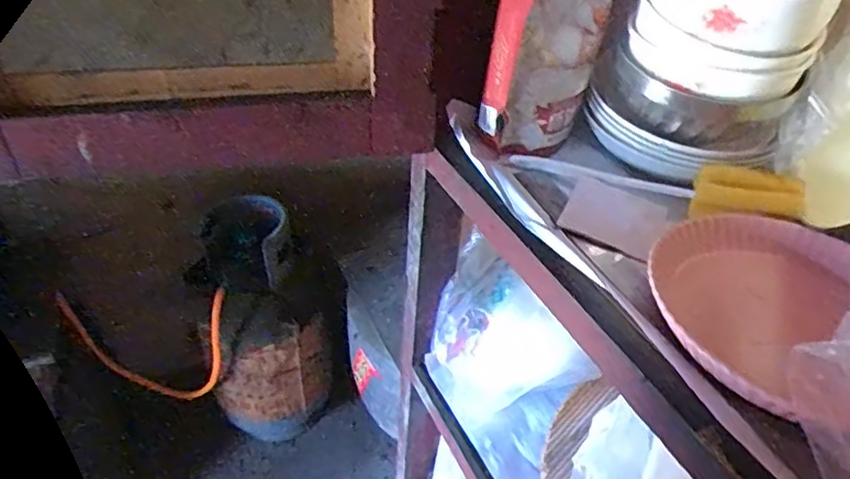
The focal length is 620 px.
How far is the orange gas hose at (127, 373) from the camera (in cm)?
146.8
